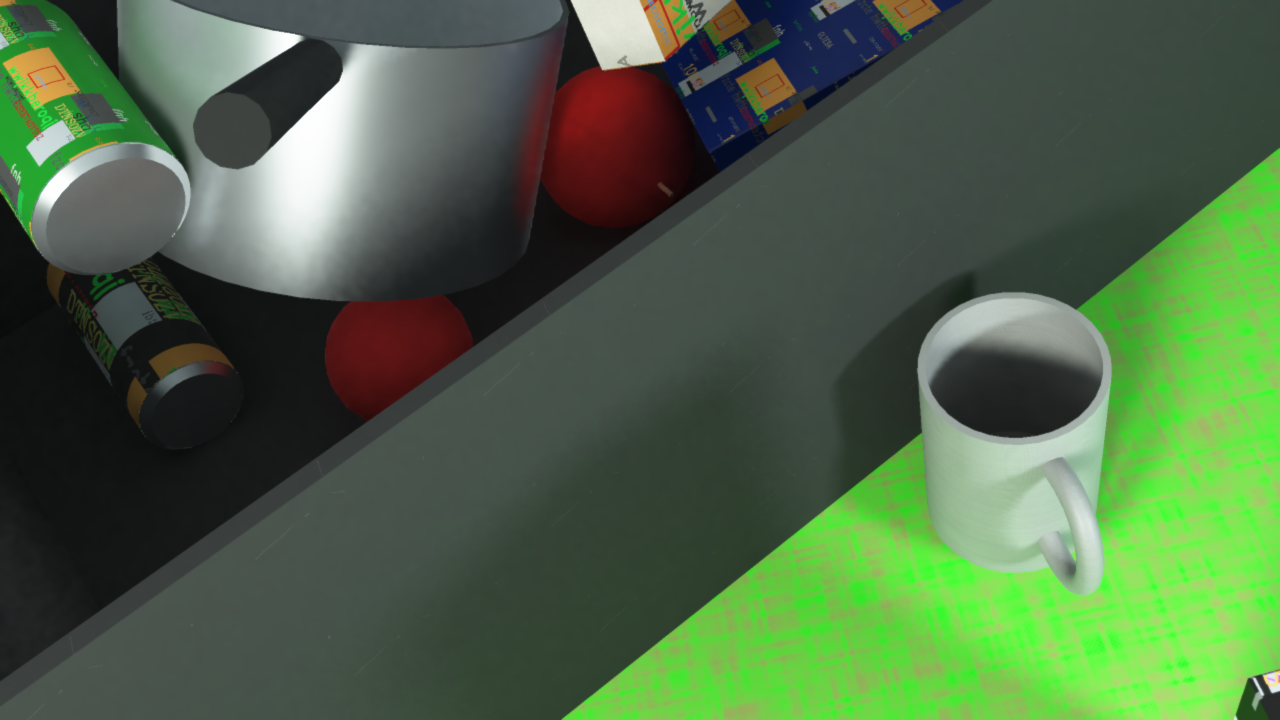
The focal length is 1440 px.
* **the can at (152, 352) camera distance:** 693 mm
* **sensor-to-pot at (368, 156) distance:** 592 mm
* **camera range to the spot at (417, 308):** 662 mm
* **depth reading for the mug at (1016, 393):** 612 mm
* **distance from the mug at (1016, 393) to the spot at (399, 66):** 290 mm
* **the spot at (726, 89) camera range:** 637 mm
